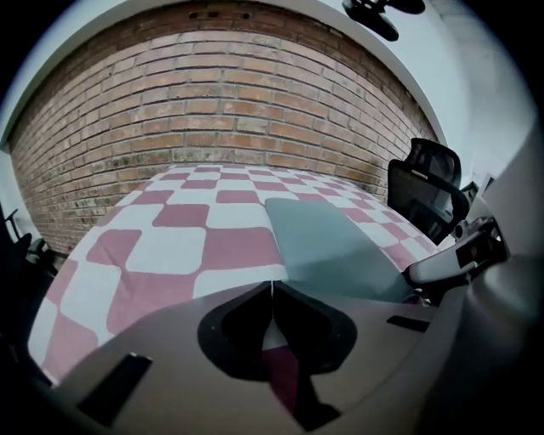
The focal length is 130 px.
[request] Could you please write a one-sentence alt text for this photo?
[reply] A wide-angle view over a gripper shows a table with a pink and white checkered cloth and a flat grey-green panel, in front of a brick wall.
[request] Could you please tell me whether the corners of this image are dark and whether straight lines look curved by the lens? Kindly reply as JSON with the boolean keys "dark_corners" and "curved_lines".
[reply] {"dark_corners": true, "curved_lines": true}
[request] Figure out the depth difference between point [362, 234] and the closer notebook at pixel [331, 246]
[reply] ~1.7 in
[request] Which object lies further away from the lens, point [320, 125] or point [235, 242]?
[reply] point [320, 125]
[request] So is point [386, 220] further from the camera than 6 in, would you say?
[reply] yep
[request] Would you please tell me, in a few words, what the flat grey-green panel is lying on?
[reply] On the checkered tablecloth
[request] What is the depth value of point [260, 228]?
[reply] ~6.9 in
